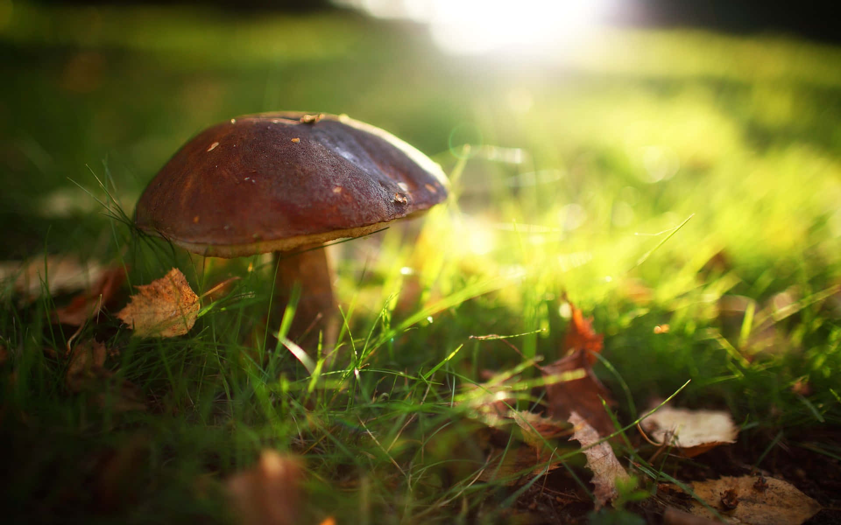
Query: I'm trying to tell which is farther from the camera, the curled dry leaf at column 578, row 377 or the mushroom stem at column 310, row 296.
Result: mushroom stem
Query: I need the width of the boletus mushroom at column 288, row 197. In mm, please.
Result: 97
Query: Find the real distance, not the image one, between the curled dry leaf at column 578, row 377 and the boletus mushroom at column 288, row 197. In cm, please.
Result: 11.4
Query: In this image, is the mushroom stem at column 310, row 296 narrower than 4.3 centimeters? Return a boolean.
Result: True
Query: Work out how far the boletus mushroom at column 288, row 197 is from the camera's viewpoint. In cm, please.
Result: 16.7
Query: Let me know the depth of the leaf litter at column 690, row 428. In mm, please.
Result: 197
